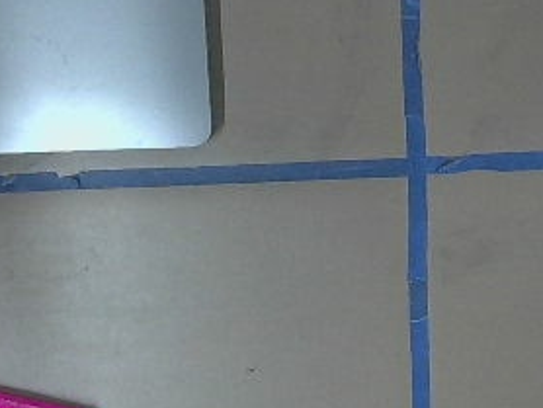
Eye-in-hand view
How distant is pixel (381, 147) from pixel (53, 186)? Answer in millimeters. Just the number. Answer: 176
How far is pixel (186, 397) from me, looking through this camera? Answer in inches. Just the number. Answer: 20.0
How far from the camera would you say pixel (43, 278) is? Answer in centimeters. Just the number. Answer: 50.1
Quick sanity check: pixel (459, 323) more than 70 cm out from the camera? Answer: Nope
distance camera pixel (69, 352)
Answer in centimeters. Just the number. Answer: 50.8
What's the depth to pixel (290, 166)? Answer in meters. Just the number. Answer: 0.480
